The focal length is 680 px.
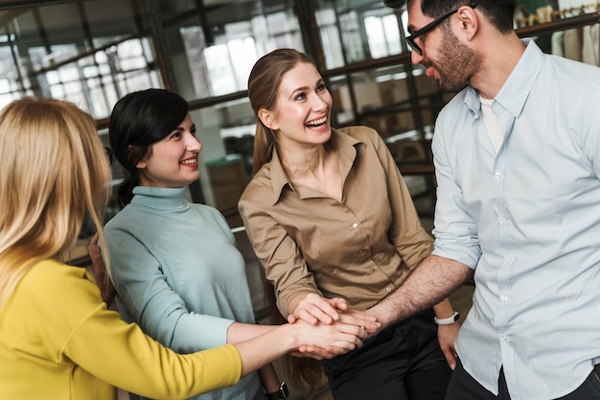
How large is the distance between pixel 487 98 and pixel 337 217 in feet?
1.88

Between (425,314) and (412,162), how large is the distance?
4.46 ft

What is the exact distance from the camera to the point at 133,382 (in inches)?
55.4

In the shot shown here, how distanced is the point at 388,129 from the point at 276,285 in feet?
6.20

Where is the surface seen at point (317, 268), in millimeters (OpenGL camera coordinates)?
(54, -209, -2070)

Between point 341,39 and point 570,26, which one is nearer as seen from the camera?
point 570,26

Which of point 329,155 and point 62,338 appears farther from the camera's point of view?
point 329,155

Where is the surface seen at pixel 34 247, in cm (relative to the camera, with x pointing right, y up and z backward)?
(-53, -10, -134)

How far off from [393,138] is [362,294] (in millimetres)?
1729

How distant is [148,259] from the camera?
1.77 meters

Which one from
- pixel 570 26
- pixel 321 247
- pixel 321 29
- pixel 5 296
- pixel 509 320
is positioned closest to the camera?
pixel 5 296

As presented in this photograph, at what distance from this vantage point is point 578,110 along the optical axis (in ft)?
4.91

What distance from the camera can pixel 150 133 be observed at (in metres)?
1.87

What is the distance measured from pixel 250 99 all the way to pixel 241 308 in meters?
0.70

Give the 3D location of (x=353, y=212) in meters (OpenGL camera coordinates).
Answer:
(0.16, -0.04, -2.05)

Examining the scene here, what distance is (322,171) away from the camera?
2131 mm

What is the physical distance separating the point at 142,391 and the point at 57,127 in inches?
22.8

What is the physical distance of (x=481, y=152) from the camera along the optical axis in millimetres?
1706

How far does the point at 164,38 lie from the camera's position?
2930 millimetres

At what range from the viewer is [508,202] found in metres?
1.62

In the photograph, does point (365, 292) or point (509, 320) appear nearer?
point (509, 320)

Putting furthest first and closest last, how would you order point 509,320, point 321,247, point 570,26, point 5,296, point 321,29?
point 321,29 > point 570,26 > point 321,247 > point 509,320 > point 5,296

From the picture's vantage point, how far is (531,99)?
5.22 ft
